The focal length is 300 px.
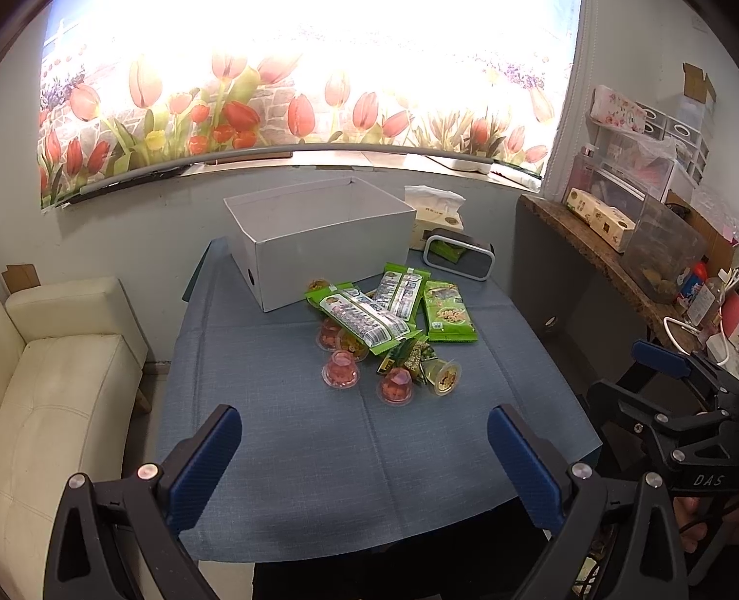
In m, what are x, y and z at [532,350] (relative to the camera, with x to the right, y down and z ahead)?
(0.271, 0.079, 0.440)

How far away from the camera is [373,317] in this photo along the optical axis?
0.366 meters

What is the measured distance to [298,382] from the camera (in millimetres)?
350

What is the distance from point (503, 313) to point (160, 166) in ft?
2.536

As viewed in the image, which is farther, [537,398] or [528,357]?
[528,357]

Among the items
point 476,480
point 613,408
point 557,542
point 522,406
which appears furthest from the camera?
point 522,406

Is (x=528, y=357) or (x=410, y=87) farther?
(x=410, y=87)

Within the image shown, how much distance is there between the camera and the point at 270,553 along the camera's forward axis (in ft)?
0.626

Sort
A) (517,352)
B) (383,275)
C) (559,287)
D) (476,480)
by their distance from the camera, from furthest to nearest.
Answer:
1. (559,287)
2. (383,275)
3. (517,352)
4. (476,480)

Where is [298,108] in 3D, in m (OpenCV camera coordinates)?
(-0.151, -0.417, 0.541)

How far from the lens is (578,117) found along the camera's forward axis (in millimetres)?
634

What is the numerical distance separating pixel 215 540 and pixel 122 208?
78.4 centimetres

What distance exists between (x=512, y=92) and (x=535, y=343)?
68.2cm

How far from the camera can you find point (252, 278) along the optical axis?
0.432m

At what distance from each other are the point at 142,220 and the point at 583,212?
4.087 feet

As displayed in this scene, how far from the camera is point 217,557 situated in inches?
6.83

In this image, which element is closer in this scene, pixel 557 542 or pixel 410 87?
pixel 557 542

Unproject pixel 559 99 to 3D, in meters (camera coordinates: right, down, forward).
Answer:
(0.576, -0.628, 0.621)

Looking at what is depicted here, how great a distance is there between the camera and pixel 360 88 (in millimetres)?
546

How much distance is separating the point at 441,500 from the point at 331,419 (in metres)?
0.153

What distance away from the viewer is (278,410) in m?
0.316

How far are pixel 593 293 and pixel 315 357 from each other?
54.73 inches

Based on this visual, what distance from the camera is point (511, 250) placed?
94.5cm
